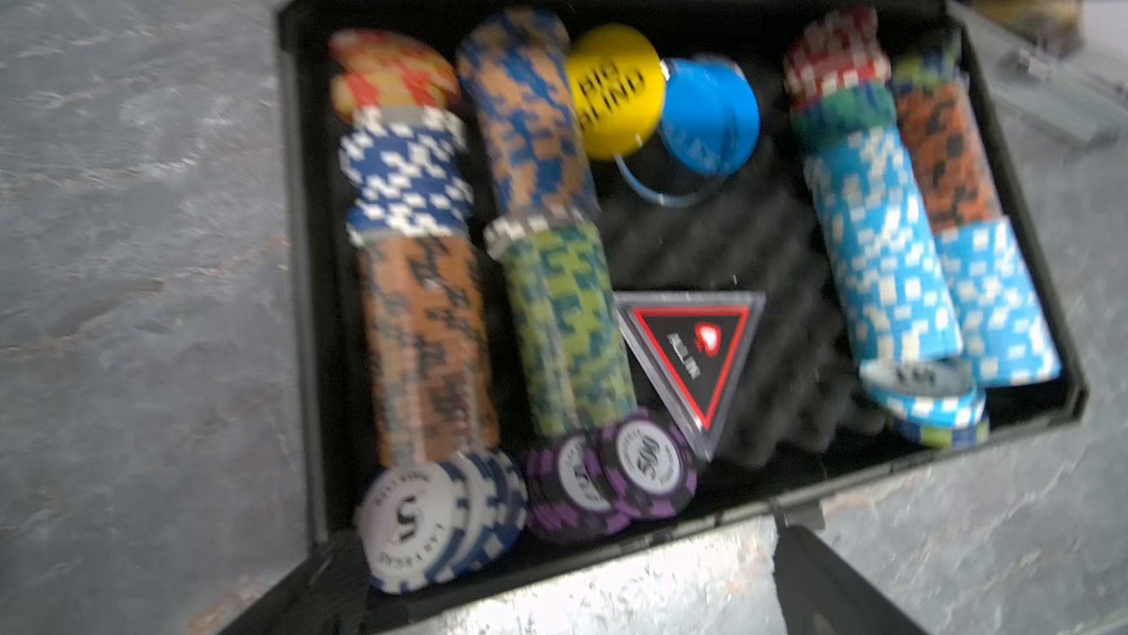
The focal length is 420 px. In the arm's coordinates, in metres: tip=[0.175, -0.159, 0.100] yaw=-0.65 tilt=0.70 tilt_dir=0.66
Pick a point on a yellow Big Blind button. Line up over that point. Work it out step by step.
Yellow Big Blind button: pixel (614, 67)
Spot straight below the gripper: (537, 506)
Error right in the picture ≈ 0.030 m
Error up in the picture ≈ 0.162 m
Picture right, in the arm's axes = (cos(yaw), sin(yaw)) = (cos(-0.65), sin(-0.65)) = (0.796, -0.605)
Picture up, in the arm's axes = (-sin(yaw), cos(yaw)) = (0.605, 0.796)
Move = error right * picture right + error up * picture up = 0.030 * (0.796, -0.605) + 0.162 * (0.605, 0.796) = (0.122, 0.111) m
New position = tip + move = (0.175, -0.159) + (0.122, 0.111) = (0.297, -0.048) m
Distance to move = sqrt(0.122^2 + 0.111^2) = 0.165 m
Lined up already (within 0.02 m)? 0.165 >= 0.02, so no
